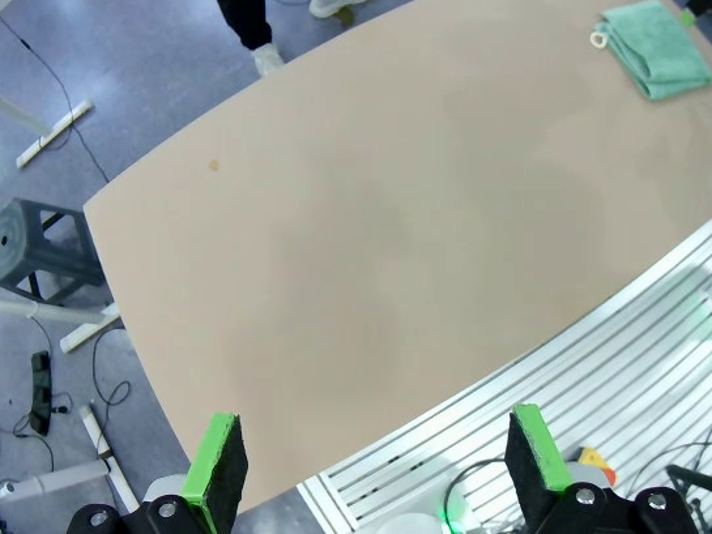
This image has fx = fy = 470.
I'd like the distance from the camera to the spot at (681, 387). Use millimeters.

700 mm

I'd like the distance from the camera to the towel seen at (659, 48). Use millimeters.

658 mm

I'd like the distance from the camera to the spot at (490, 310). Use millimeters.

642 mm

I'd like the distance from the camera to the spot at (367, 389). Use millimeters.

643 mm

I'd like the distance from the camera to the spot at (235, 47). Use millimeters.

1839 mm

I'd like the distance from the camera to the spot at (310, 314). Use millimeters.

675 mm

